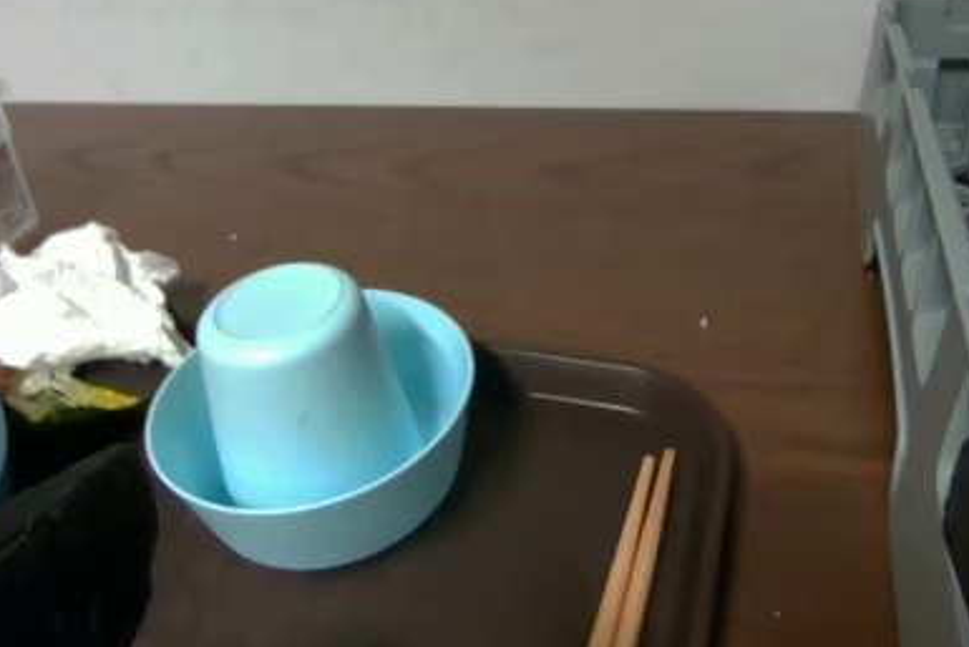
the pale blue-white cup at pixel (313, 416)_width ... 6.0 centimeters.
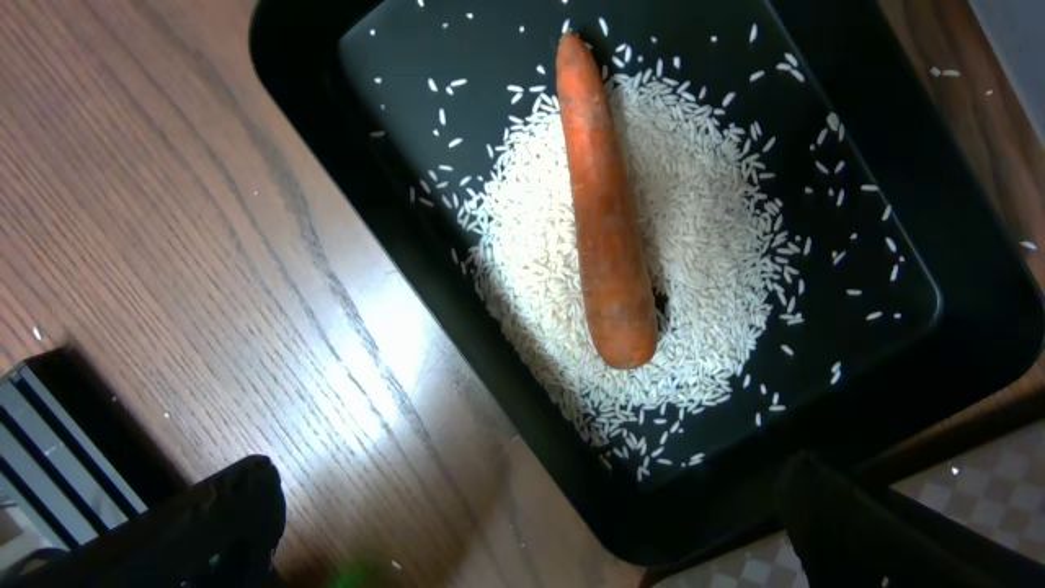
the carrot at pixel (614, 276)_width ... 2.4 centimeters.
